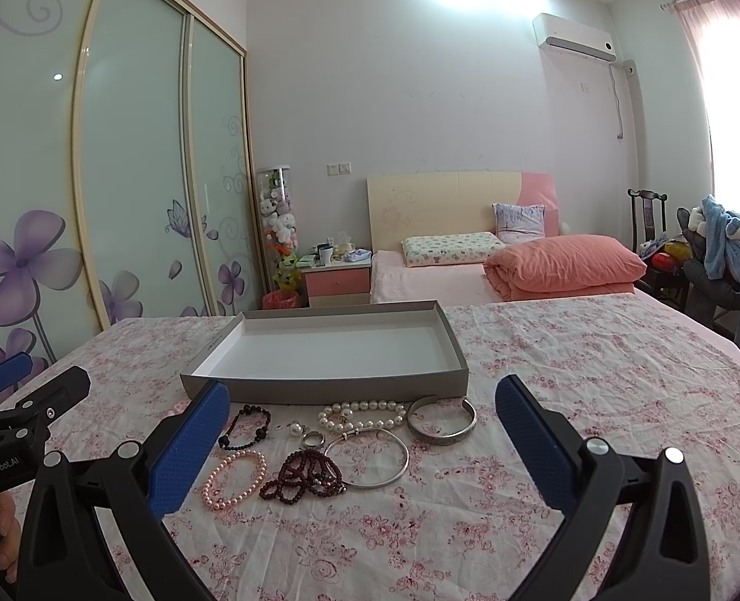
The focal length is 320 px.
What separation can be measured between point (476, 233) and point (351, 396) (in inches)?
85.93

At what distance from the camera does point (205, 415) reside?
0.284 ft

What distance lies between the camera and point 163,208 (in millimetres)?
1262

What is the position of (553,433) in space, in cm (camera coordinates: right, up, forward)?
(4.8, -3.6, 6.9)

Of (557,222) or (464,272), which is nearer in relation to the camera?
(464,272)

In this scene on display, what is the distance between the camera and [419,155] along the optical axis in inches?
85.80

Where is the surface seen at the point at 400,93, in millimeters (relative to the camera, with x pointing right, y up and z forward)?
(239, 1537, 2022)

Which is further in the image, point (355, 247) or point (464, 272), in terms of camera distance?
point (355, 247)

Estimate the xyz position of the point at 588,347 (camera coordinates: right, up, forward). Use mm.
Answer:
(301, -67, 365)

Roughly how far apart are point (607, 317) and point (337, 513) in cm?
50.7

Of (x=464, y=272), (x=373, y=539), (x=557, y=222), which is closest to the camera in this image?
(x=373, y=539)

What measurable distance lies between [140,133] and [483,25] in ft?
8.439

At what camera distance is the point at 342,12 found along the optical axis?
1776mm

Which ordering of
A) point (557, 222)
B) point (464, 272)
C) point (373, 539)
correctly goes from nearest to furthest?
1. point (373, 539)
2. point (464, 272)
3. point (557, 222)

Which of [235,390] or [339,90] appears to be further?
[339,90]

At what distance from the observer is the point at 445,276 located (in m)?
1.703

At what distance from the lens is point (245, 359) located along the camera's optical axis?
42.3 cm

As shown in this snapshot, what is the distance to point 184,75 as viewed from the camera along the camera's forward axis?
3.981 feet

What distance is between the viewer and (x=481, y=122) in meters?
2.065

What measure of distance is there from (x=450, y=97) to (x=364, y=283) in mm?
1556

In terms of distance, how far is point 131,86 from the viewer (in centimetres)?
86.7

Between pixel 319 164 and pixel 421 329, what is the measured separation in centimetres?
209.2

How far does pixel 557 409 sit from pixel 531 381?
0.187 ft
